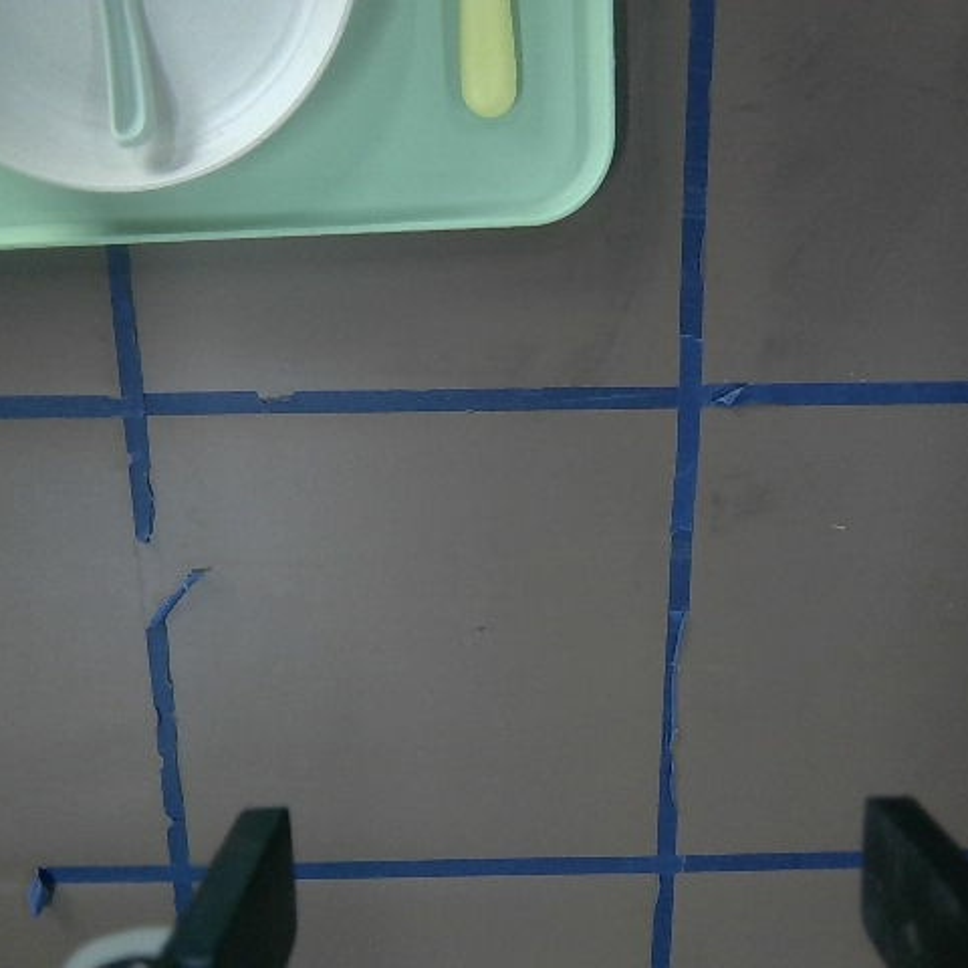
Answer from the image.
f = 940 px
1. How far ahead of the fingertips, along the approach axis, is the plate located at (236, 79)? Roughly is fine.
Approximately 0.23 m.
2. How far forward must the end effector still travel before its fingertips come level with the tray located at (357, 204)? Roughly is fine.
Approximately 0.24 m.
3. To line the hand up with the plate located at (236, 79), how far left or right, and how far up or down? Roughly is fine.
Left 0.12 m, then up 0.20 m.
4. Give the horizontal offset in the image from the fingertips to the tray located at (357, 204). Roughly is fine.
Left 0.07 m.
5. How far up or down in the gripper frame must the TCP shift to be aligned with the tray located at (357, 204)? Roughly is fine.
Up 0.15 m.
